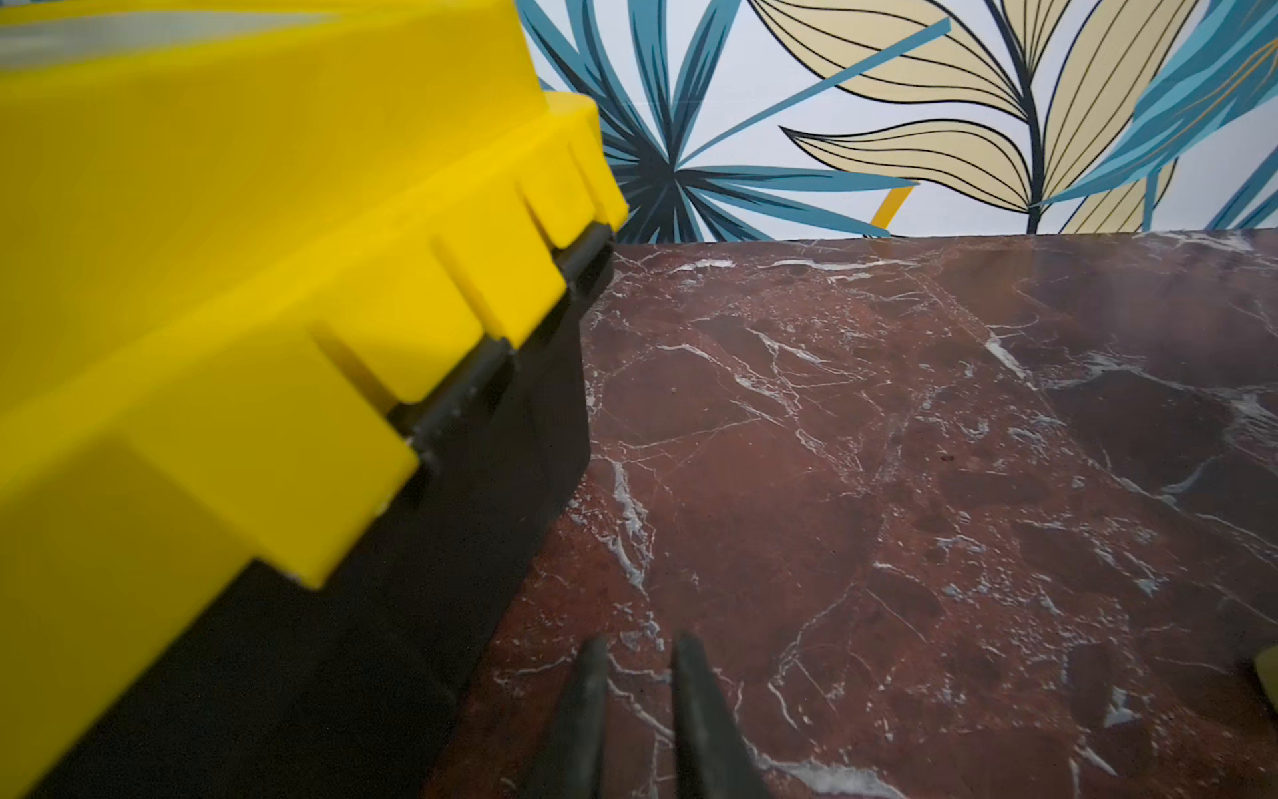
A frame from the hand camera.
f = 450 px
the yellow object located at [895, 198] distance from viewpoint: 0.412 m
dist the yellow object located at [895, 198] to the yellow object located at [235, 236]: 0.480 m
